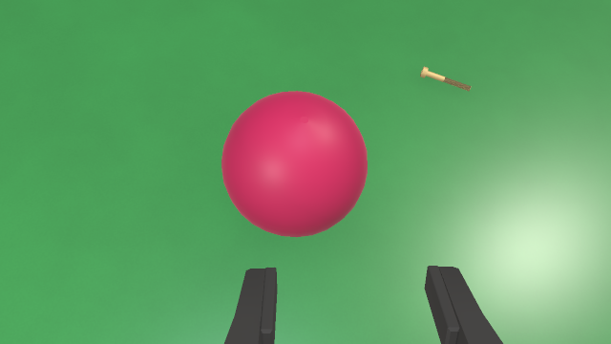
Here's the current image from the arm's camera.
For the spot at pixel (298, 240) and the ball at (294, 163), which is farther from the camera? The spot at pixel (298, 240).
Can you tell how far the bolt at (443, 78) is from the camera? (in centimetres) Approximately 27.8 cm.
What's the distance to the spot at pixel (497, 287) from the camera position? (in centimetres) Approximately 22.3 cm.
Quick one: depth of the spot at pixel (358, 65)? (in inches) Approximately 11.1 in.
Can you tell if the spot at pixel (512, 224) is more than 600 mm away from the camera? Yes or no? No.
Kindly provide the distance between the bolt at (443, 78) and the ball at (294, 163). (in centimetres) Approximately 13.2 cm.
